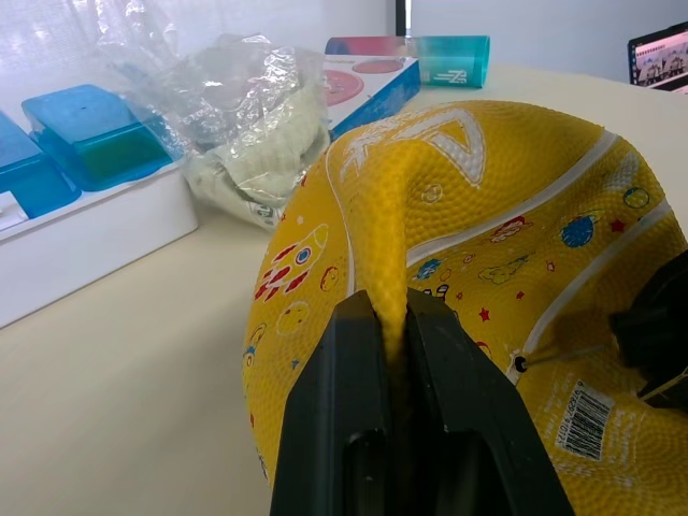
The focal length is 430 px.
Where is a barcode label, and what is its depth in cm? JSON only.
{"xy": [582, 429], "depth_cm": 16.0}
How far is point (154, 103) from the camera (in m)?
0.31
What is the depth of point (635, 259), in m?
0.16
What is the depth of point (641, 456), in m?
0.15
